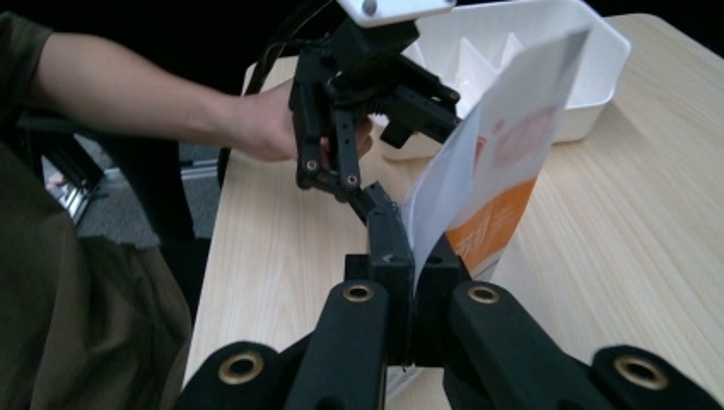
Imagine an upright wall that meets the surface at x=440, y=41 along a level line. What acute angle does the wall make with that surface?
2 degrees
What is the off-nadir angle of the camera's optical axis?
41 degrees
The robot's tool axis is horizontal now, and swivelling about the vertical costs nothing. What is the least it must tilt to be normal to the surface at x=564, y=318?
90 degrees
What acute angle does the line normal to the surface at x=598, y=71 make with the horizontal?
2 degrees
